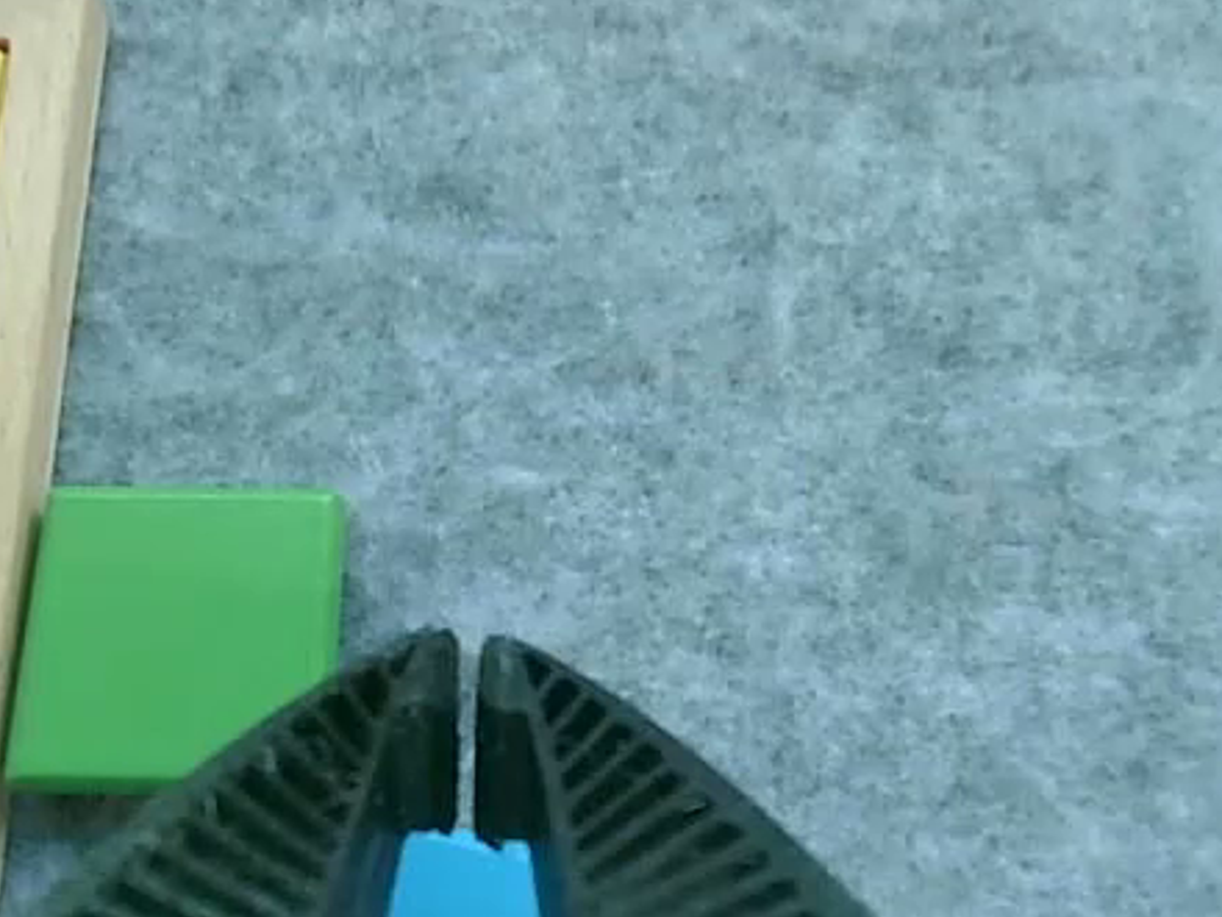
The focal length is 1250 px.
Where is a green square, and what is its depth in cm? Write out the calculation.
Location: (181, 615)
Edges: (26, 638), (337, 645)
Size in the image = sqrt((337 - 26)^2 + (645 - 638)^2) = 311 px
Actual size: about 3.6 cm
Distance = focal length * actual size / size in the image = 1250 * 3.6 / 311 = 14.5 cm
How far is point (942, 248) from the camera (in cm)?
16.8
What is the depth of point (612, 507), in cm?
15.8
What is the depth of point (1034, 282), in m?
0.17
